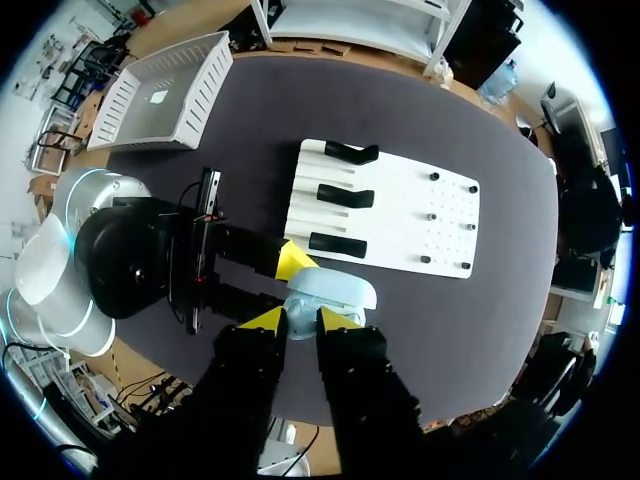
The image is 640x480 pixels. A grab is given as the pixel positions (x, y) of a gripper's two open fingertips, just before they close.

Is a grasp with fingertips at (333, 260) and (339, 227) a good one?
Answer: Yes

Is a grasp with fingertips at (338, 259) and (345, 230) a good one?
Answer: Yes

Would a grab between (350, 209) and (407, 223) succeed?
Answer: No

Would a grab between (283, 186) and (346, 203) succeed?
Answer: No

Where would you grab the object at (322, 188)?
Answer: [[340, 215], [345, 183]]

